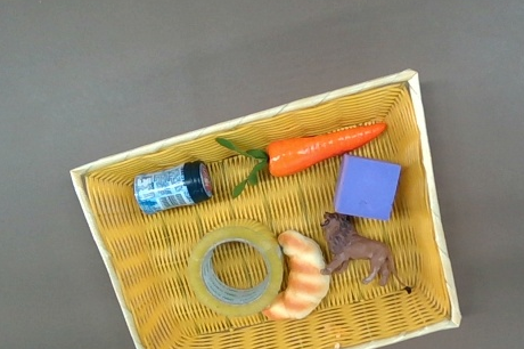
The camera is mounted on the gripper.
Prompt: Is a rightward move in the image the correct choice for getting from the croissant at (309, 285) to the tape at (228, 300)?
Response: no

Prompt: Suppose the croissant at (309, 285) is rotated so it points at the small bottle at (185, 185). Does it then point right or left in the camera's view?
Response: left

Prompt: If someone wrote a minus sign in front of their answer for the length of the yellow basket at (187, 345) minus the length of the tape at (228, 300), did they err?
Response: yes

